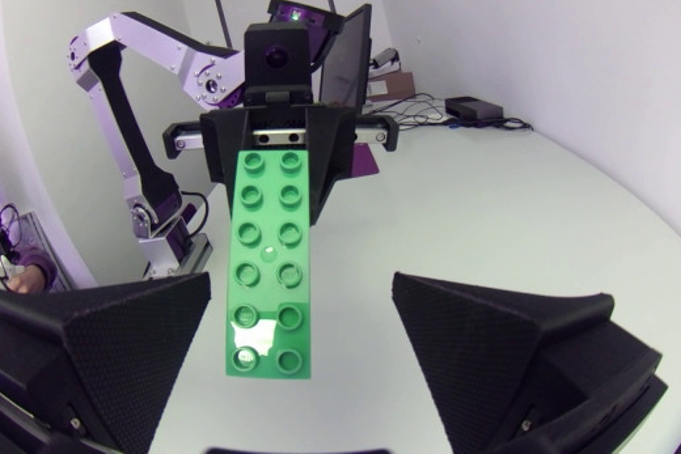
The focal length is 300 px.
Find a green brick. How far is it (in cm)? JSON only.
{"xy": [269, 288], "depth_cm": 10.4}
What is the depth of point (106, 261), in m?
1.22
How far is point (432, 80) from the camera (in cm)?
156.9
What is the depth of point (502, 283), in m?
0.30
